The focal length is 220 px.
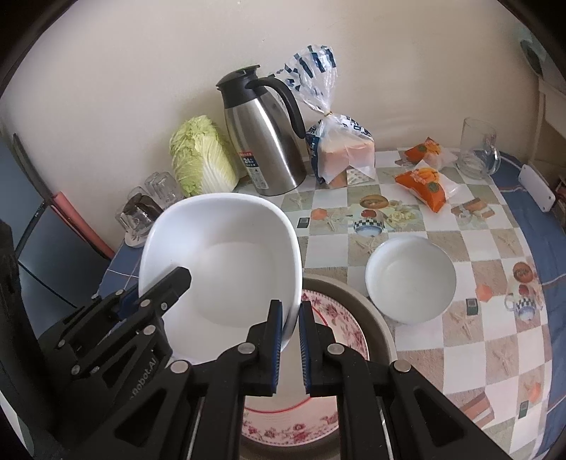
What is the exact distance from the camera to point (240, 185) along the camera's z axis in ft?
1.795

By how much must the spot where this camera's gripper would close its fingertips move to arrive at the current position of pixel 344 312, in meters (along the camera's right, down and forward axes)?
(0.060, 0.032, 0.094)

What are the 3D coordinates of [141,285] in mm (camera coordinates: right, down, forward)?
(-101, 25, 125)

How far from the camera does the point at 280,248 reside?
0.145 metres

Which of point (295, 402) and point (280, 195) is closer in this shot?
point (295, 402)

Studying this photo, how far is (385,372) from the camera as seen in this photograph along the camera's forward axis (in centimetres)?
6.7

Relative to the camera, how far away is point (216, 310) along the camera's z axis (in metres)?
0.160

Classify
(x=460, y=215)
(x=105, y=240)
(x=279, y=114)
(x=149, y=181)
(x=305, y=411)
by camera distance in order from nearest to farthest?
(x=305, y=411) < (x=460, y=215) < (x=279, y=114) < (x=149, y=181) < (x=105, y=240)

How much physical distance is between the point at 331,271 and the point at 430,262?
0.474 feet

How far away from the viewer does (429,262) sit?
0.235 meters

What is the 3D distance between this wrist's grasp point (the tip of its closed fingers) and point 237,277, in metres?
0.056

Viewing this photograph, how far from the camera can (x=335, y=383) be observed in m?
0.064

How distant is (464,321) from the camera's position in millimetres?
203

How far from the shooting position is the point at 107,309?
11.0cm

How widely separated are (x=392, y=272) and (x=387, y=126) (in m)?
0.375

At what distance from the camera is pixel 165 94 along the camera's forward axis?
0.409 m

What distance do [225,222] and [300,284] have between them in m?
0.076

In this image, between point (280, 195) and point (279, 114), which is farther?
point (280, 195)

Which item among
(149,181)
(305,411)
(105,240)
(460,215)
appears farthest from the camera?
(105,240)

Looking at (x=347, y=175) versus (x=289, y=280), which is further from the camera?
(x=347, y=175)

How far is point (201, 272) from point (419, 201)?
369 millimetres

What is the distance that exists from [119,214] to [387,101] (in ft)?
2.684

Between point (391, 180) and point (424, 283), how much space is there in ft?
0.787

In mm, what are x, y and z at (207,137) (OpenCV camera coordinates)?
(-165, -232, 386)

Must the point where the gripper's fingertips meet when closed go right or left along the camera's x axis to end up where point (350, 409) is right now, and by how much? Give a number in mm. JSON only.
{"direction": "right", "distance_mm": 17}

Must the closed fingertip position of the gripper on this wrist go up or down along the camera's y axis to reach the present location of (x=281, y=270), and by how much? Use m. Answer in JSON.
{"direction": "up", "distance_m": 0.022}

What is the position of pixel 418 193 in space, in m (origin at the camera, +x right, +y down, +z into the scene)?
(0.233, -0.099, 0.328)
